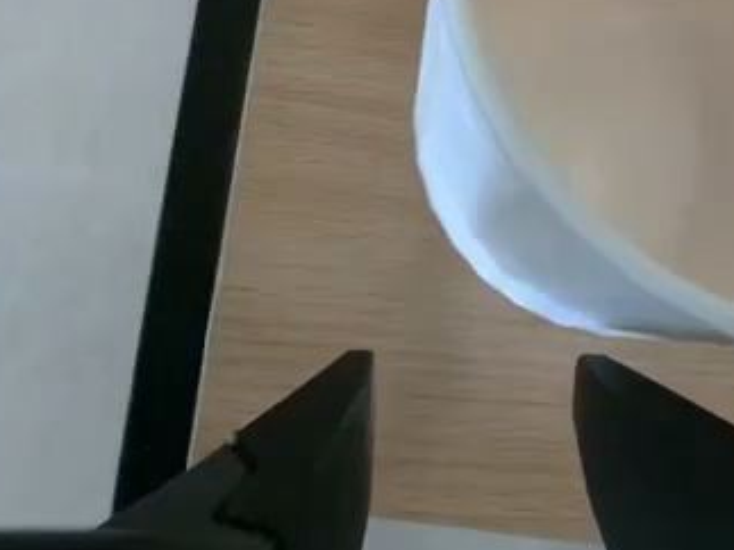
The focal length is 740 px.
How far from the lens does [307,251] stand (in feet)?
0.533

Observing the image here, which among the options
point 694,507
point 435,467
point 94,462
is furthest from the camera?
point 94,462

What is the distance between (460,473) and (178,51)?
236 millimetres

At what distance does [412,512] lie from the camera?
0.156 m

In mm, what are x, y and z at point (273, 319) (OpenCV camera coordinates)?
(-20, 9, 160)

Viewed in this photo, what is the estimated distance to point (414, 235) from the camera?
16.3 centimetres

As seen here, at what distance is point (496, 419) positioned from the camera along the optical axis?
0.158 m

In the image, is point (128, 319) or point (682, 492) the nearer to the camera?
point (682, 492)

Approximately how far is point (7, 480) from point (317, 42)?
232 millimetres

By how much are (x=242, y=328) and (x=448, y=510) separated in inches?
2.30

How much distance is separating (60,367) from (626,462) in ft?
0.894

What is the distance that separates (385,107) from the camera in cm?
16.8

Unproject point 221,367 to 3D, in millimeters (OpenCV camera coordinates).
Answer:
(-31, 20, 159)

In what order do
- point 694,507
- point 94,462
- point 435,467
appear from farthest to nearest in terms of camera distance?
point 94,462 > point 435,467 > point 694,507

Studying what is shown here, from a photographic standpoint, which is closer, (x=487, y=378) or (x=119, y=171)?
(x=487, y=378)

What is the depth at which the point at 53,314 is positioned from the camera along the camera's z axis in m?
0.310

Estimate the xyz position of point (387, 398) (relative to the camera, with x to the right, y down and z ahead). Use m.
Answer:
(0.005, 0.026, 0.158)

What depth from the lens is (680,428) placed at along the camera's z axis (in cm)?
7.7

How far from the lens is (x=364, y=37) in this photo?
17.0 cm

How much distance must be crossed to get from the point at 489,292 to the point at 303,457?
0.312 ft

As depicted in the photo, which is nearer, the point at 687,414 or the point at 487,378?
the point at 687,414

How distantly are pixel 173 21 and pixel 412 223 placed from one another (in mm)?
207

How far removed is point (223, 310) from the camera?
161 mm
